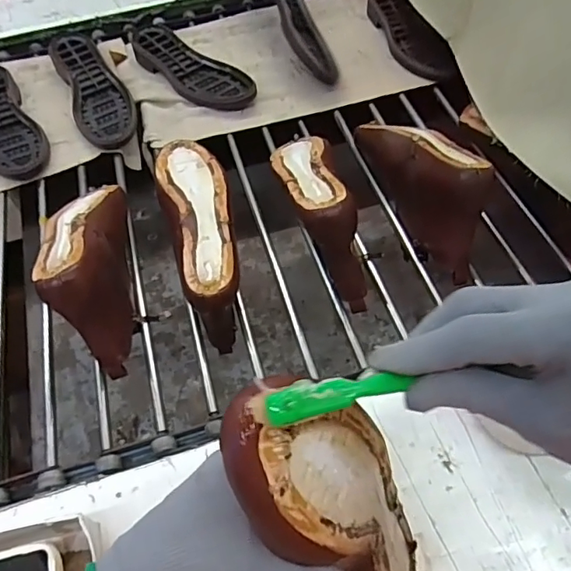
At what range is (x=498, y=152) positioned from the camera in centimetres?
65.3

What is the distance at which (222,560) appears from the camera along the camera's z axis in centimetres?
27.8

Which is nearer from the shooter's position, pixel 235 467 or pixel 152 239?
pixel 235 467

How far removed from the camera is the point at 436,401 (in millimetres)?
238

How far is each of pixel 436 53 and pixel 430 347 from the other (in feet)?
2.569

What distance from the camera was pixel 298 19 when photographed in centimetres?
90.0

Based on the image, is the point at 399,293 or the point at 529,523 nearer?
the point at 529,523

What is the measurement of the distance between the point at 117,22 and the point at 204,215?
584 millimetres

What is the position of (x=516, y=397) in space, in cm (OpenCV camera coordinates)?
(9.8, 4.8, 22.3)

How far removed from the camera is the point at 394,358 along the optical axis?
0.783ft

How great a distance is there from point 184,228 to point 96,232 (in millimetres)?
100

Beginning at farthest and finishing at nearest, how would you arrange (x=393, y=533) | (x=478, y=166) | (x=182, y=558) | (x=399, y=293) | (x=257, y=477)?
(x=399, y=293) > (x=478, y=166) > (x=393, y=533) > (x=182, y=558) > (x=257, y=477)

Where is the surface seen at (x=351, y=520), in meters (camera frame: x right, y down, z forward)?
(0.036, 0.128, 0.287)

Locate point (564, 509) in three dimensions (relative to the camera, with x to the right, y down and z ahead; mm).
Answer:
(249, 200, 469)

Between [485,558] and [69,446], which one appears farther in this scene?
[69,446]

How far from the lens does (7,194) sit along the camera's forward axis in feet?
2.552

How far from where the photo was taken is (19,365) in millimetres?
662

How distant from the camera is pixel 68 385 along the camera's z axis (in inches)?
30.38

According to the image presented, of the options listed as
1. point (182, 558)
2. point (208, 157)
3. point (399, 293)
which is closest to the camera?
point (182, 558)

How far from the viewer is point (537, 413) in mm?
220

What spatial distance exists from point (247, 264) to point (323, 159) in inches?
11.02

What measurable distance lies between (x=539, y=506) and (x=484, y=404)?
315 mm

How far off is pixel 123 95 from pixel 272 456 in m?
0.778
